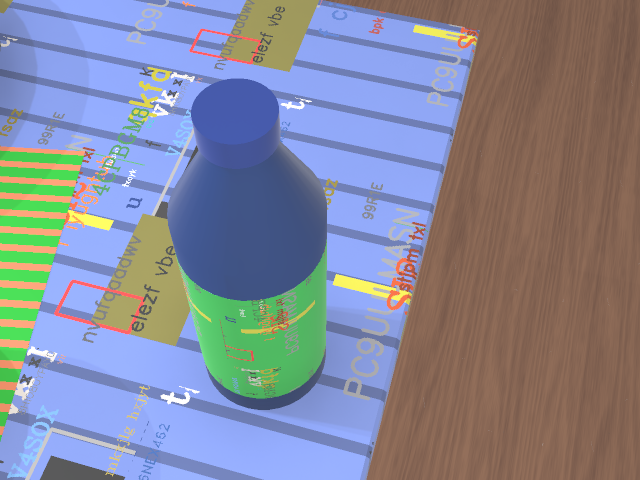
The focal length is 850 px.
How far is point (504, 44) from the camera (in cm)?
179.0
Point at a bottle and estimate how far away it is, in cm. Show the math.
Pixel: (251, 249)
Edges: (173, 243), (326, 243)
Span in the image = 326 - 173 = 153 px
Actual span ≈ 6.0 cm
Distance = focal length × actual span / span in the image = 850 × 6.0 / 153 = 33.3 cm
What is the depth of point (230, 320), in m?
0.351
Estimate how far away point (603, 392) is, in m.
1.358
